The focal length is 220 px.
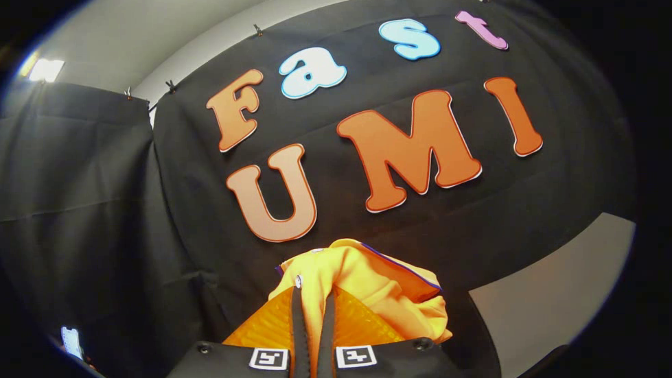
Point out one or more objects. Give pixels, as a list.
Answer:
- black cloth wall (93,215)

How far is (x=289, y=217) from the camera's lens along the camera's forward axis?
670 mm

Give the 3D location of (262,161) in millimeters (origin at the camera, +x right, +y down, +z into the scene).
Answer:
(-235, -103, 681)

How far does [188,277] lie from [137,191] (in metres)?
0.431

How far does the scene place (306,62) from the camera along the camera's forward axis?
643 mm

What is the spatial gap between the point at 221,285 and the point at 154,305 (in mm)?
297

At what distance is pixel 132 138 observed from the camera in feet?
1.999

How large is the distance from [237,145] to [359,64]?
523 mm

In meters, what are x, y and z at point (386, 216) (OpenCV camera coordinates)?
(0.147, 0.089, 0.619)

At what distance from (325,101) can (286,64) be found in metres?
0.247

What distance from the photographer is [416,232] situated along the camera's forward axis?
607mm

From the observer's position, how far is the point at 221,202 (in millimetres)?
720

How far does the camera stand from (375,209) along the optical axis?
24.47 inches

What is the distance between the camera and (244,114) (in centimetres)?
69.3

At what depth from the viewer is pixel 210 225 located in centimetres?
71.4

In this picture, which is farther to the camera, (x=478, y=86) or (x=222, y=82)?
(x=222, y=82)

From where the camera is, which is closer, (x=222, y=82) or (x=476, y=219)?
(x=476, y=219)
